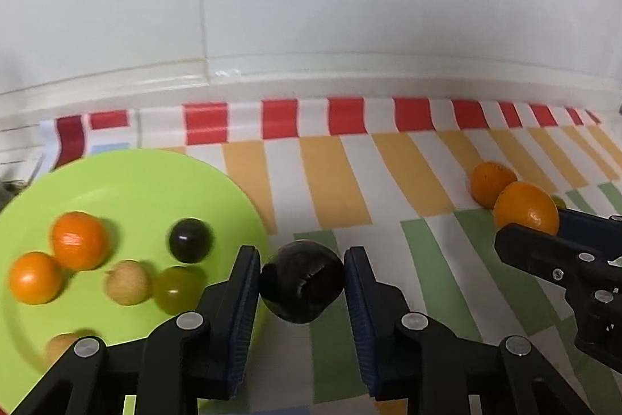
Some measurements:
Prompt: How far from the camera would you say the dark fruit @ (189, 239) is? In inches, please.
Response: 7.6 inches.

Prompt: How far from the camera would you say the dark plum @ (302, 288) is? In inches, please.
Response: 4.3 inches.

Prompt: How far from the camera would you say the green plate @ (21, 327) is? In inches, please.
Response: 5.8 inches.

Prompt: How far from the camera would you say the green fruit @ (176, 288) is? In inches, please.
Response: 6.5 inches.

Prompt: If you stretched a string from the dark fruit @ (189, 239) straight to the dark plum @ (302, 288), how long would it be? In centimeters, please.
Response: 10.6 centimeters.

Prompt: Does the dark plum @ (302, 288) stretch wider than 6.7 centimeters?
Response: No.

